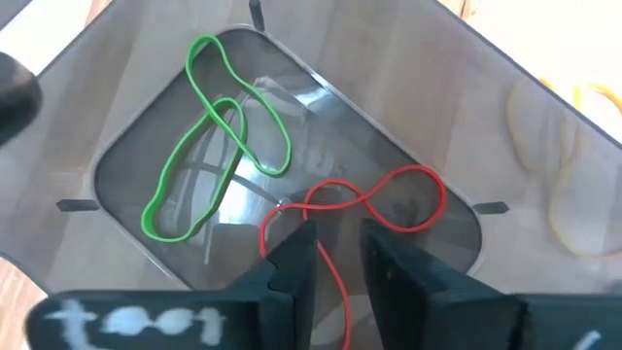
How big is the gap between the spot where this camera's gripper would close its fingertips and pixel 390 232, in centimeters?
2.2

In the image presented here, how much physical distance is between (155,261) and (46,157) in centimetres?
7.8

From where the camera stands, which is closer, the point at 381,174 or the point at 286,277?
the point at 286,277

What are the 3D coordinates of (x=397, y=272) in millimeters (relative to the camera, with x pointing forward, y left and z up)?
(72, -19, -22)

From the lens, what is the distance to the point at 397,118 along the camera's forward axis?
164 mm

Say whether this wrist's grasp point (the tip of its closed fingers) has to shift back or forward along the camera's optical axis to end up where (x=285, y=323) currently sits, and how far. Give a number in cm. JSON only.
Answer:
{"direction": "back", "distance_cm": 7.1}

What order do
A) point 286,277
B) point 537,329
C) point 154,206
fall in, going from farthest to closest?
point 154,206 → point 286,277 → point 537,329

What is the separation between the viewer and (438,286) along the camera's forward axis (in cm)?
6.2

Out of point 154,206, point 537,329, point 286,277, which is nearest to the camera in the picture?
point 537,329

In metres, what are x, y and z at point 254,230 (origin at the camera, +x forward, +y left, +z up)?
(0.155, 0.029, -0.026)

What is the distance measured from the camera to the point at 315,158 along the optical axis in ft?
0.52

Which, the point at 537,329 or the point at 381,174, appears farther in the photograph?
the point at 381,174

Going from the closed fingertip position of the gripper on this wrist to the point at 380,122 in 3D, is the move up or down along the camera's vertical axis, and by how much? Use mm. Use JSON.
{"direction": "up", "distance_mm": 48}

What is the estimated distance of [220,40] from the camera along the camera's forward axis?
167 mm

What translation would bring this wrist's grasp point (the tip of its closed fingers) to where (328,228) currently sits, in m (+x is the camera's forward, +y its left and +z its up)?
(0.045, 0.003, -0.006)

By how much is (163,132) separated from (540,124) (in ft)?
0.64

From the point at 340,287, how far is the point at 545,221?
0.11 metres

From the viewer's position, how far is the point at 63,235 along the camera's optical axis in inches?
6.11

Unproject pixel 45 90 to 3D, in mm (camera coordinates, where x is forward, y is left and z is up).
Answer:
(164, 141, 46)

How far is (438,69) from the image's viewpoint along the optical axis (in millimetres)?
167

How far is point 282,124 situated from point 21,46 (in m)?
0.15

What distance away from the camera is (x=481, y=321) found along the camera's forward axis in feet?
0.14

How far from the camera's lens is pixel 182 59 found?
0.544 feet

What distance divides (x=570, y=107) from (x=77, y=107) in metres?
0.26

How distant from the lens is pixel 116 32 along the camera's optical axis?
168mm

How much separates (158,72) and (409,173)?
5.55 inches

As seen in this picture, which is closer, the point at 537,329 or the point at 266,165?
the point at 537,329
